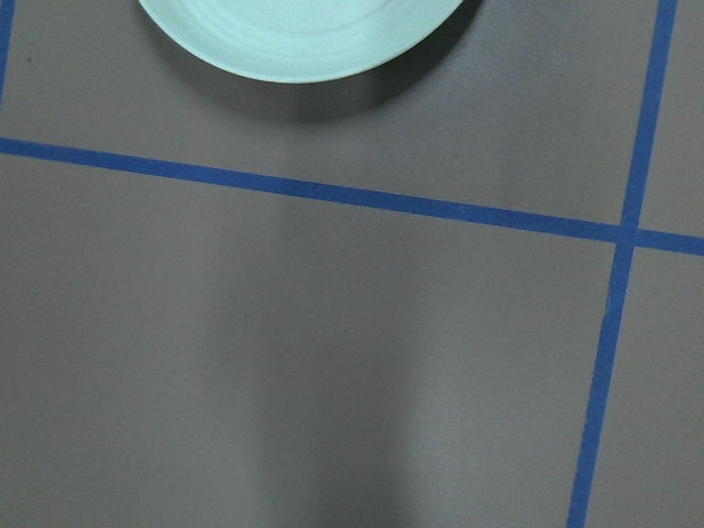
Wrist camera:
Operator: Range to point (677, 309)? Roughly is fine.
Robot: 29 centimetres
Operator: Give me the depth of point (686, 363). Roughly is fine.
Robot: 29 centimetres
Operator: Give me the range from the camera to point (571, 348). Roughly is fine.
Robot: 30 centimetres
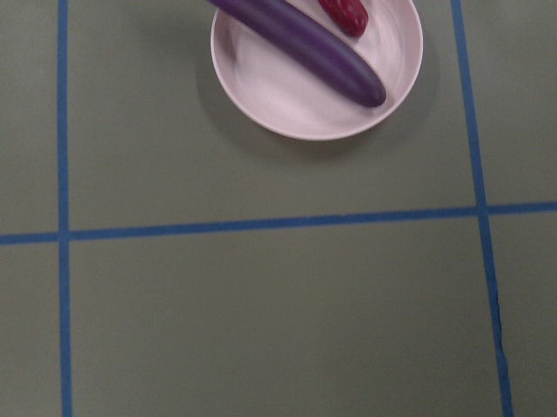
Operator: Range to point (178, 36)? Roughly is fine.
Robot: 40 centimetres
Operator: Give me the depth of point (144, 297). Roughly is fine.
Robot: 37 centimetres
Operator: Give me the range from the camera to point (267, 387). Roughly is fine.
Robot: 36 centimetres
